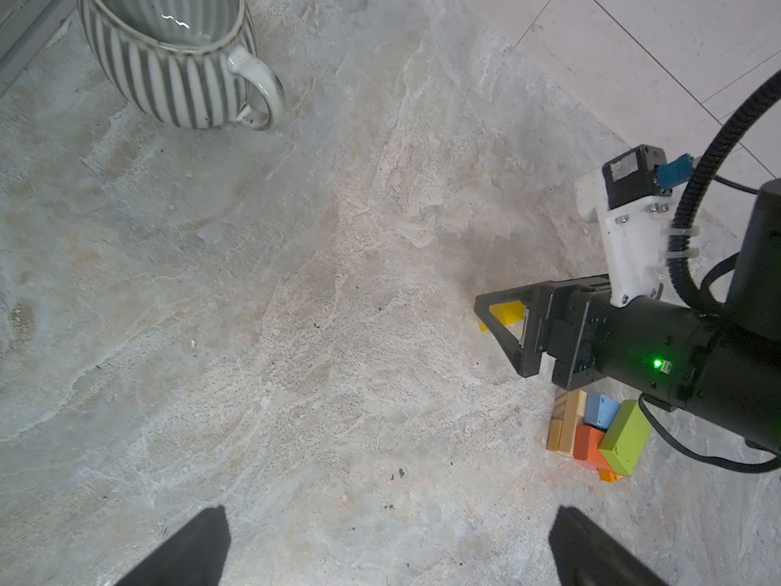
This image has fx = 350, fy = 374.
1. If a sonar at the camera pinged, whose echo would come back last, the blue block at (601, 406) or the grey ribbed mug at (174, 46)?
The blue block
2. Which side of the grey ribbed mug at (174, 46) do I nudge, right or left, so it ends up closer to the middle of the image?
Left
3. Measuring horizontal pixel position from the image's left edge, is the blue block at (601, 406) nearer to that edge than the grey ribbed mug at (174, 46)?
No
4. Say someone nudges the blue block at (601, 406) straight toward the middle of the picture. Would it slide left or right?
Left
